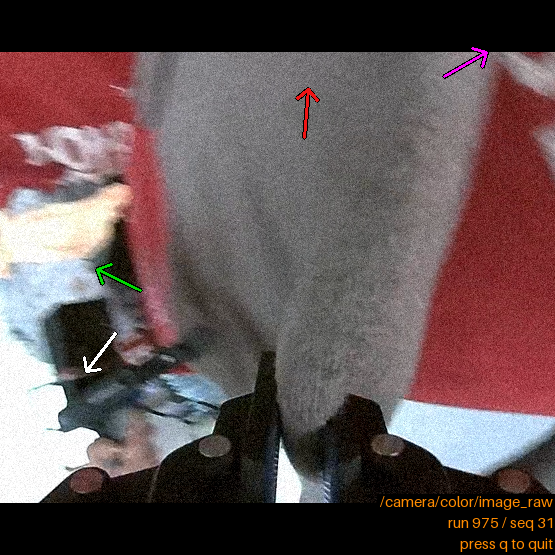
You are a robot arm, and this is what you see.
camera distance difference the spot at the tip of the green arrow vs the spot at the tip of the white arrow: 73.2 centimetres
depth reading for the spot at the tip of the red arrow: 14.3 centimetres
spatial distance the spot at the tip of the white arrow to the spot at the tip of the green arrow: 80.8 centimetres
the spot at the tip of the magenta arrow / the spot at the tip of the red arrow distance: 7.0 centimetres
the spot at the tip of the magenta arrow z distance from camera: 8.9 centimetres
